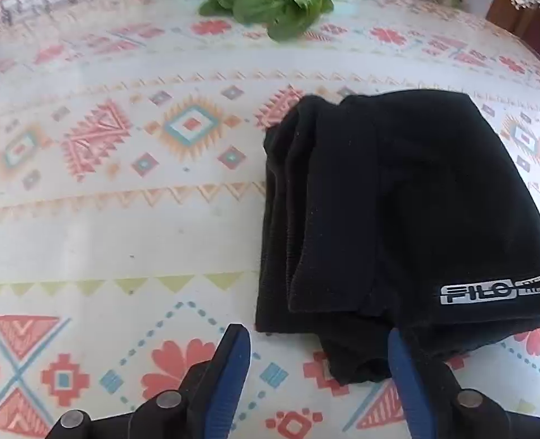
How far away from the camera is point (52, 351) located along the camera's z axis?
0.176 m

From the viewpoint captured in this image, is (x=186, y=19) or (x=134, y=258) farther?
(x=186, y=19)

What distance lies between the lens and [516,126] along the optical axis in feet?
1.089

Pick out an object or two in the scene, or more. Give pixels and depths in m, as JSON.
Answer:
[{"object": "patterned tablecloth", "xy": [99, 214], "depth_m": 0.234}, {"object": "black pants", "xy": [406, 214], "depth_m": 0.170}]

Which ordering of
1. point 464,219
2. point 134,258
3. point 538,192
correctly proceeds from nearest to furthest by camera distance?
1. point 464,219
2. point 134,258
3. point 538,192

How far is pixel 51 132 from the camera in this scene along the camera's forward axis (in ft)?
0.936

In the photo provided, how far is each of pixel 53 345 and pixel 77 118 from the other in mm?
220

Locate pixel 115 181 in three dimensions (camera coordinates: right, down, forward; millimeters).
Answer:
(-123, -31, 251)

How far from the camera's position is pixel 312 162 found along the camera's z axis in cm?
17.5

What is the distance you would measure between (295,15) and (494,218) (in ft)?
1.264

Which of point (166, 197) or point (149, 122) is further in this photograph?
point (149, 122)

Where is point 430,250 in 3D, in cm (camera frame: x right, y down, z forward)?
(8.3, 1.6, 16.4)

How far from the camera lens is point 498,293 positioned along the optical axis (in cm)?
14.8

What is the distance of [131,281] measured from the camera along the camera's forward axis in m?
0.206

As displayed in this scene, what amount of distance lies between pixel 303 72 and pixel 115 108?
7.78 inches

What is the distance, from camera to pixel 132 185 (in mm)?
249

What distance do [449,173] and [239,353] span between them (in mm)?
158

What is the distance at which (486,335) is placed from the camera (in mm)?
159
